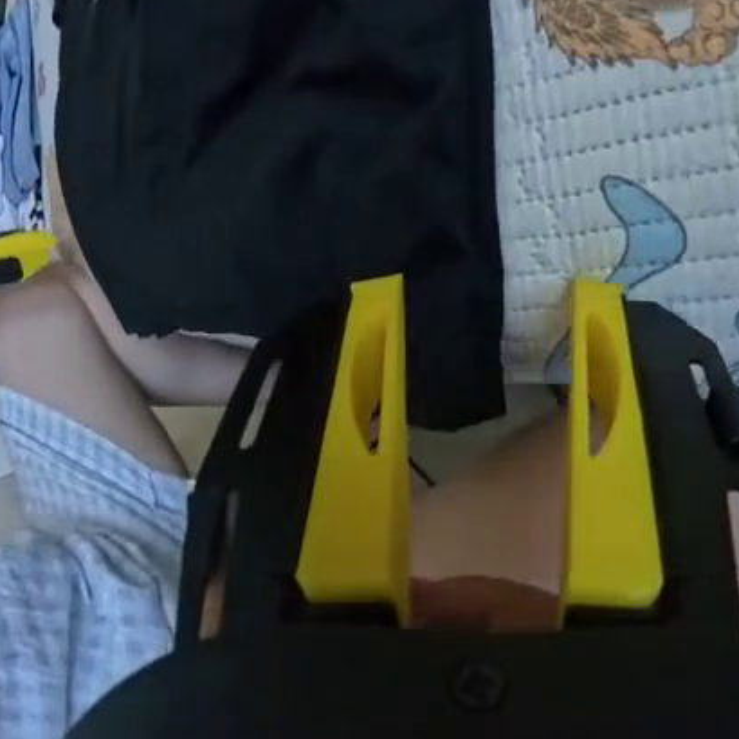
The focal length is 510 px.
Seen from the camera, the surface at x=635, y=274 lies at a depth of 0.146 metres.
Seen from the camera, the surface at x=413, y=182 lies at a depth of 0.190 metres.
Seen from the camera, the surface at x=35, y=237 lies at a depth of 0.643 metres.
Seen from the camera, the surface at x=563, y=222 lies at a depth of 0.156 metres.
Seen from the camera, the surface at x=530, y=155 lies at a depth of 0.155 metres.
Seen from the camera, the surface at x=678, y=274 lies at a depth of 0.136 metres.
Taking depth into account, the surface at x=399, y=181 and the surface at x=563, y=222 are 0.071 metres apart.
